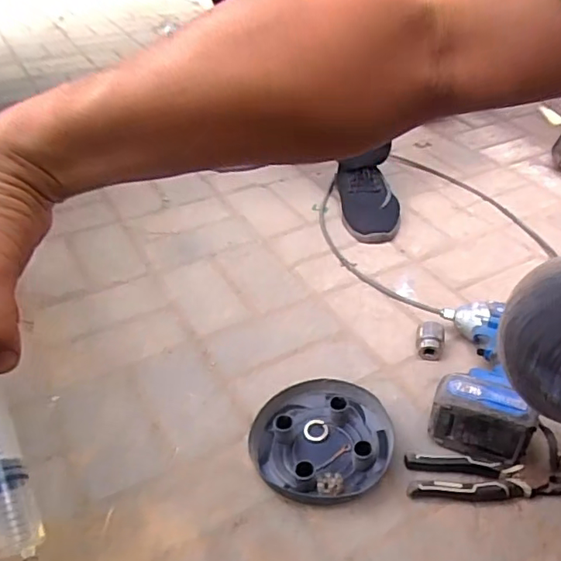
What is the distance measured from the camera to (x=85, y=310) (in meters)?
0.895

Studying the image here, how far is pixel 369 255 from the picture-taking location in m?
0.943

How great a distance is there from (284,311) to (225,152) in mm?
544

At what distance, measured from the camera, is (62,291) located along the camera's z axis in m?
0.929

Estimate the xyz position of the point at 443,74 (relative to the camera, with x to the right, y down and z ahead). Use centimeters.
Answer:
(8.6, -10.5, 28.8)

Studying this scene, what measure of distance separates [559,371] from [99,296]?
2.417 feet

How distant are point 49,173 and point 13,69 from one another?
176.3cm

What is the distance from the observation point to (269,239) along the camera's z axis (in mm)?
1047

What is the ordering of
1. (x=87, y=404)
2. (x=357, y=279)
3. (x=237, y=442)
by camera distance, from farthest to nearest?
(x=357, y=279) > (x=87, y=404) > (x=237, y=442)

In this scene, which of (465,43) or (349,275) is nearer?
(465,43)

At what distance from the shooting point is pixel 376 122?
0.311 meters

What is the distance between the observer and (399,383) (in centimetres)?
70.0

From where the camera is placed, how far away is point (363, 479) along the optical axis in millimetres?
585

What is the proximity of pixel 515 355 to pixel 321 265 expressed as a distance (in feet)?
1.820

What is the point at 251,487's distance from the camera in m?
0.587

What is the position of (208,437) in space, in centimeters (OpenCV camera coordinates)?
(-8.8, 19.5, 66.3)

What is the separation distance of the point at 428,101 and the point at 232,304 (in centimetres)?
59.9

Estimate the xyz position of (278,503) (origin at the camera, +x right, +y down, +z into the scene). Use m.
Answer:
(-0.002, 0.245, 0.572)

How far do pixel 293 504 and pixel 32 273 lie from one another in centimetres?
59.9

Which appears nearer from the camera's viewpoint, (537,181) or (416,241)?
(416,241)

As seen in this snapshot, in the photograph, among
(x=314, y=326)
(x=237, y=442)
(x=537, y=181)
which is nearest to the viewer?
(x=237, y=442)

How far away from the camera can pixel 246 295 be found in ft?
2.883

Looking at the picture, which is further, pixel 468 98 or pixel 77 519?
pixel 77 519
